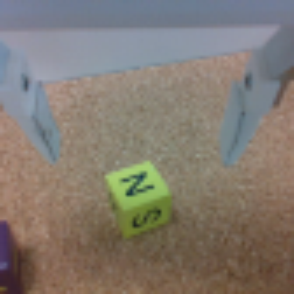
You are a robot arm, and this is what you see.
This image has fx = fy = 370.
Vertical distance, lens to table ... 22.8 cm
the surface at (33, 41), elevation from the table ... 3.5 cm
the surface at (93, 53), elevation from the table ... 1.9 cm
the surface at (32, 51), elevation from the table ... 2.7 cm
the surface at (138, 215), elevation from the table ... 2.4 cm
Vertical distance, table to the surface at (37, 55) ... 2.3 cm
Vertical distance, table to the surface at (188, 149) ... 0.0 cm
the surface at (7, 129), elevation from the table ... 0.0 cm
